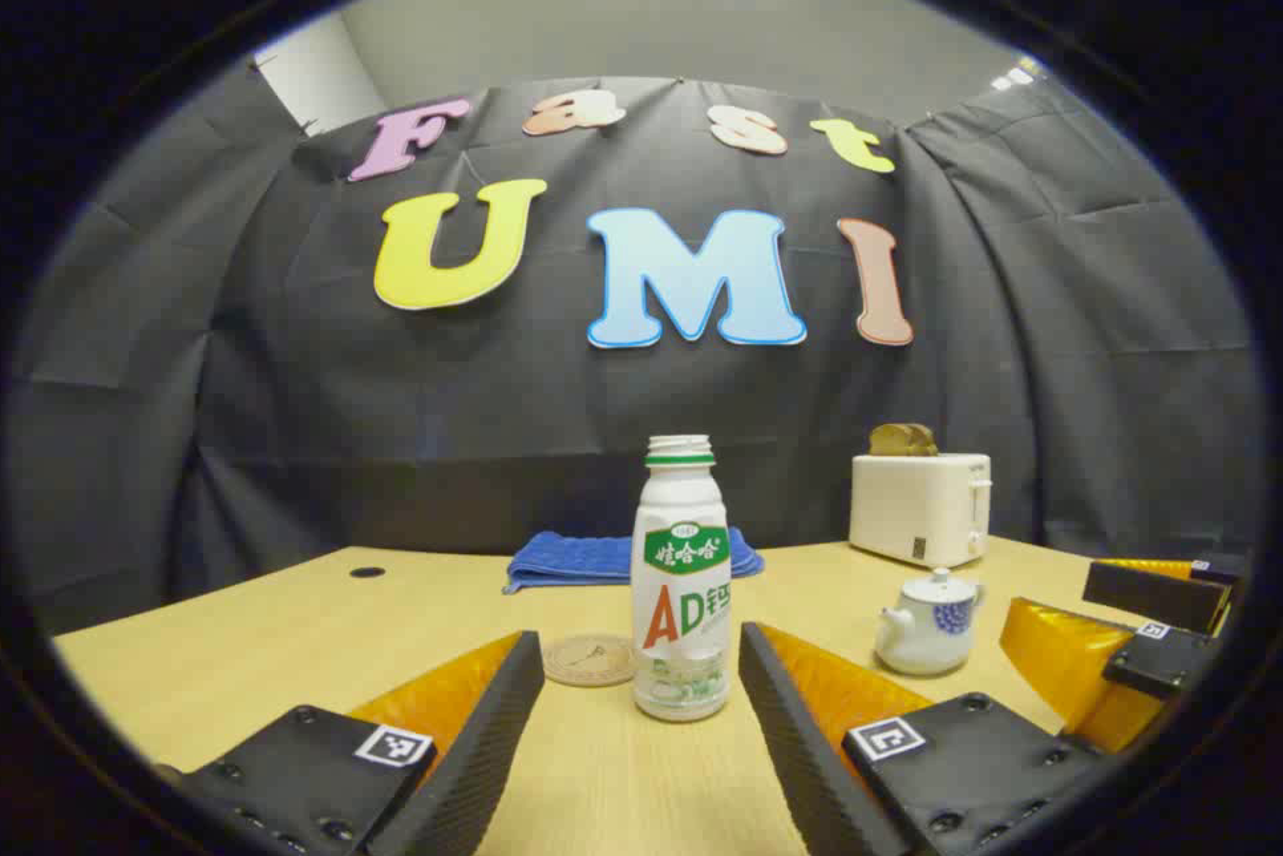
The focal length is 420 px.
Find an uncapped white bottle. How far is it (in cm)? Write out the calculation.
Pixel: (684, 584)
Endpoints: (629, 578), (732, 579)
Span in pixels = √((732 - 629)² + (579 - 578)²) = 103 px
True span ≈ 6.0 cm
Depth = focal length · true span / span in pixels = 420 · 6.0 / 103 = 24.5 cm
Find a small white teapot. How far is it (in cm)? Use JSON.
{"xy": [930, 624], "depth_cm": 22.2}
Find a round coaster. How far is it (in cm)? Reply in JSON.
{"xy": [591, 661], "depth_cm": 33.4}
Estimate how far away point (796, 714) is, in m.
0.082
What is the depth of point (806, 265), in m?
0.672
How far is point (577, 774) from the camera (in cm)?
18.5
